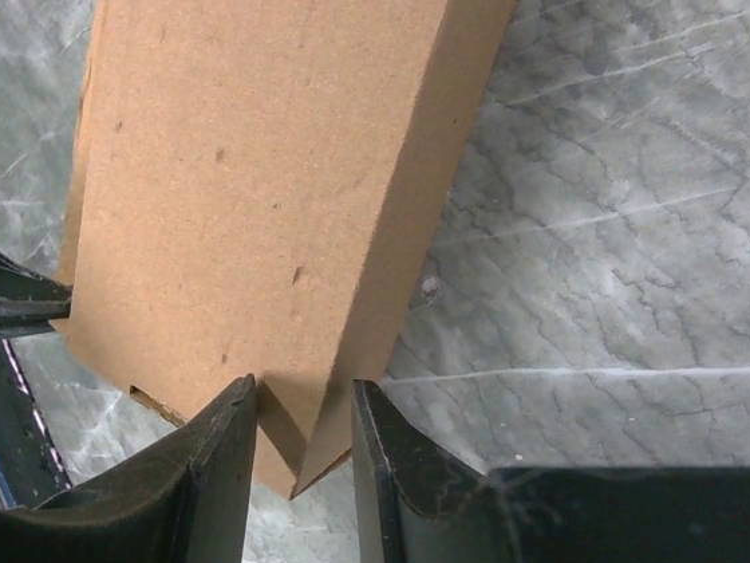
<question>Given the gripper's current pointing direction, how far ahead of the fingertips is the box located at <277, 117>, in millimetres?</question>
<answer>The box located at <277, 117>: 38 mm.</answer>
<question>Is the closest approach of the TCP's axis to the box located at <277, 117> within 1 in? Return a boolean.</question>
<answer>False</answer>
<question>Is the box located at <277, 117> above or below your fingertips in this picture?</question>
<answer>The box located at <277, 117> appears above the fingertips in the picture.</answer>
